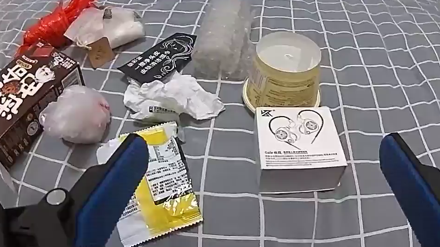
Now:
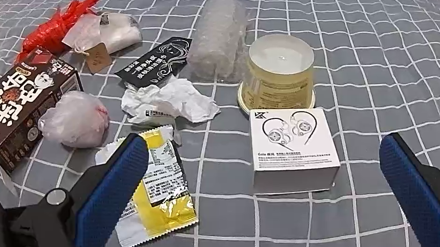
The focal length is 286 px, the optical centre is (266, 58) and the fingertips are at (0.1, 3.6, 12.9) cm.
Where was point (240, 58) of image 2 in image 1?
[245, 55]
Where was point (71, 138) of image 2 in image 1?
[72, 133]
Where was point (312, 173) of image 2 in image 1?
[318, 172]
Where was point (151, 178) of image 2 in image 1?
[155, 175]
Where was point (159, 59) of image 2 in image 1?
[162, 55]
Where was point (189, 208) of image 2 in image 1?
[193, 207]
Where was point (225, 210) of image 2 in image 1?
[229, 209]
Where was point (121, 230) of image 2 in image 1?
[123, 228]
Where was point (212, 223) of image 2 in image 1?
[216, 222]
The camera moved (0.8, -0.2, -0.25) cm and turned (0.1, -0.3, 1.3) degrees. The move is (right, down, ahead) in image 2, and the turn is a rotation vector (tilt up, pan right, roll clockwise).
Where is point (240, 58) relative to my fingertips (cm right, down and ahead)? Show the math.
In image 1: (245, 55)
Lens distortion: small
Corrected for the turn = (245, 55) rotated by (-0.1, 0.3, -1.3) degrees = (246, 56)
Parallax in x = 246 − 240 = 6 px, too small to triangulate
Depth ≈ 36.4 cm
Right of the camera = (x − centre x) × depth / focal length = (240 − 266) × 36.4 / 286 = -3.3 cm
Down from the camera = (y − centre y) × depth / focal length = (58 − 58) × 36.4 / 286 = 0.0 cm
Offset = (right, down, depth) − fingertips = (-3.3, 0.0, 36.4) − (0.1, 3.6, 12.9) = (-3.4, -3.6, 23.5) cm
Would closing now pinch that exact spot? no
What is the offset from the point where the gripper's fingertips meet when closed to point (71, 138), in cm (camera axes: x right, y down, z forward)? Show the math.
In image 1: (72, 133)
Lens distortion: too large to triangulate
Depth ≈ 20.6 cm
Right of the camera ≈ -17.6 cm
Down from the camera ≈ 7.2 cm
Offset = (right, down, depth) − fingertips = (-17.6, 7.2, 20.6) − (0.1, 3.6, 12.9) = (-17.7, 3.6, 7.7) cm
Would closing now pinch that exact spot? no
